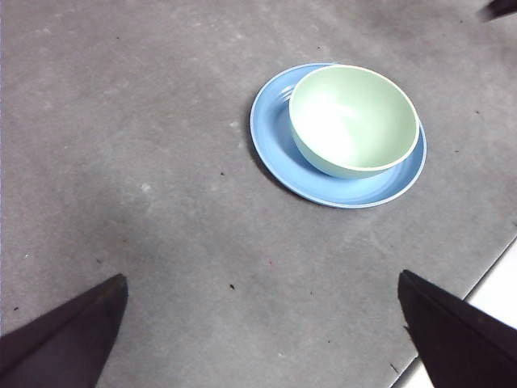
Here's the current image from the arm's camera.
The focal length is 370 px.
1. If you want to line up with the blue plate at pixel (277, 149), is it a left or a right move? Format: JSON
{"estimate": "right"}
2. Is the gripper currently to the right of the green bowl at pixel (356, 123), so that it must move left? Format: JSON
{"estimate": false}
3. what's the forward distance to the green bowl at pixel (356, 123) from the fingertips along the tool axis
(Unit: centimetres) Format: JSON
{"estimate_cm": 33.3}
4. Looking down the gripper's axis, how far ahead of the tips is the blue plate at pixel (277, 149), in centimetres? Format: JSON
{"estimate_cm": 30.2}
